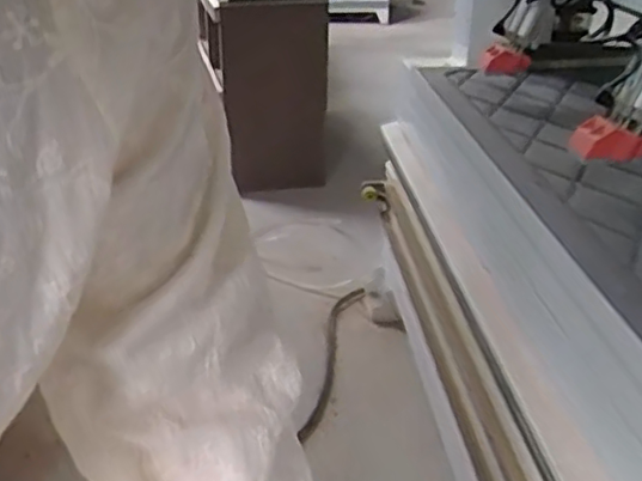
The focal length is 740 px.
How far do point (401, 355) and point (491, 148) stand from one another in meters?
0.88

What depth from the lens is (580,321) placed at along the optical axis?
0.91 metres

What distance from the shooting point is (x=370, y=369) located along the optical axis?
82.60 inches

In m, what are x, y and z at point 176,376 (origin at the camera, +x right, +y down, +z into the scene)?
(-0.065, 0.061, 0.331)

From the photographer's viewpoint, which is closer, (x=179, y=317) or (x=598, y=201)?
(x=179, y=317)

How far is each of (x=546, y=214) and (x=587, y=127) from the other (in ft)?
0.50

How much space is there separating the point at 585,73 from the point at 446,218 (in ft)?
1.62

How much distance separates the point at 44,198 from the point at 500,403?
974 mm

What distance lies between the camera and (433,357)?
5.094 feet

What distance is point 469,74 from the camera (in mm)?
1737

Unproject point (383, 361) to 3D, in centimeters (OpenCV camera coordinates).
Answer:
(17.1, 33.7, 206.9)

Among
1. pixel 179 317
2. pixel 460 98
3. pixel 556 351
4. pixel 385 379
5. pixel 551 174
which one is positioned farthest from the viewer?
pixel 385 379

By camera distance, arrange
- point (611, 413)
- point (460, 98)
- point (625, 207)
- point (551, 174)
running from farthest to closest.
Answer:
point (460, 98), point (551, 174), point (625, 207), point (611, 413)

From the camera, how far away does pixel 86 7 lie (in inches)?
7.94

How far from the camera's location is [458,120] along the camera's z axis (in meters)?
1.50

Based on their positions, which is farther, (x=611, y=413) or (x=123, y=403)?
(x=611, y=413)

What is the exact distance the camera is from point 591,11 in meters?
1.85

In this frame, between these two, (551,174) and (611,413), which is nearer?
(611,413)

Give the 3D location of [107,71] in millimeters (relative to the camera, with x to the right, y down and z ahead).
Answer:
(-62, -49, 212)

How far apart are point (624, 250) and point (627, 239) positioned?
3.1 centimetres

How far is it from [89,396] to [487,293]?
962 millimetres

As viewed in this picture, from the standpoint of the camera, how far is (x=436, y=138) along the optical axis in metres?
1.64

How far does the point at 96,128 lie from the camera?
0.704 ft
